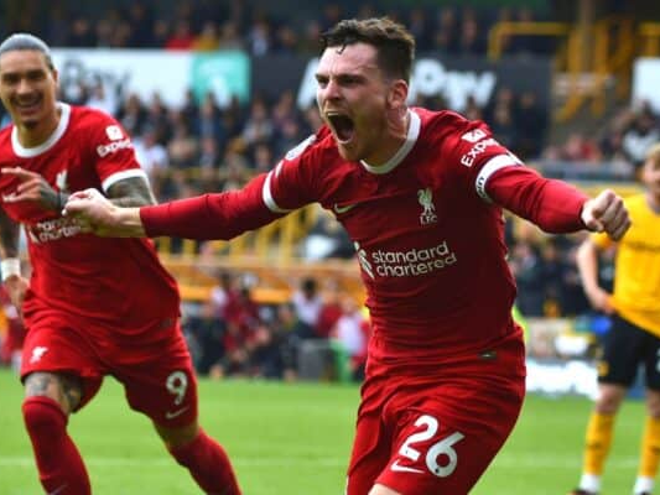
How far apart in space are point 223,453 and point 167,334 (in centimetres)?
77

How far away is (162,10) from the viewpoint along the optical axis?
64953 mm

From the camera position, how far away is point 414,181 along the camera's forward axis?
35.4 ft

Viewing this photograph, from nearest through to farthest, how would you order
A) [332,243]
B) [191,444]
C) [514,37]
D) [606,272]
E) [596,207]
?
[596,207] < [191,444] < [606,272] < [332,243] < [514,37]

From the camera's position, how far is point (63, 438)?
12971mm

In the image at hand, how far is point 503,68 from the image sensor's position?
51.5 metres

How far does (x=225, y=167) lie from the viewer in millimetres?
49483

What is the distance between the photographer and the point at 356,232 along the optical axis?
36.4ft

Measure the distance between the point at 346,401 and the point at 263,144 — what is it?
17517 mm

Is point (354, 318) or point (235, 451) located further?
point (354, 318)

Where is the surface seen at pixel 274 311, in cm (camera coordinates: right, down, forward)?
(-87, 99, 4407)

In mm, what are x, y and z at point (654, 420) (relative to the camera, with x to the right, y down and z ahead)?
(2173, 1157, 19016)

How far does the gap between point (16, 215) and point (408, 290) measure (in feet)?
12.4

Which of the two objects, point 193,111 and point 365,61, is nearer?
point 365,61

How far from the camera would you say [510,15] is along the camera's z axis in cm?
5737

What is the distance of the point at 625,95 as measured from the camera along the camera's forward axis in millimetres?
56494

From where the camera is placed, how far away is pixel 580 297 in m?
39.3

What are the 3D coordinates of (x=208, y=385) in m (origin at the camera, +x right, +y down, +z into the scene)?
(-1.55, 1.76, 36.18)

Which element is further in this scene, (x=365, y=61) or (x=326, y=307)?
(x=326, y=307)

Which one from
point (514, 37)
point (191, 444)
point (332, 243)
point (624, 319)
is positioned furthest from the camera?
point (514, 37)

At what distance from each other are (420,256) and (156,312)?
3.58 metres

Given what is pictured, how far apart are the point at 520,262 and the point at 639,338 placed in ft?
67.4

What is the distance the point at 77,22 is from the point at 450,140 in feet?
158
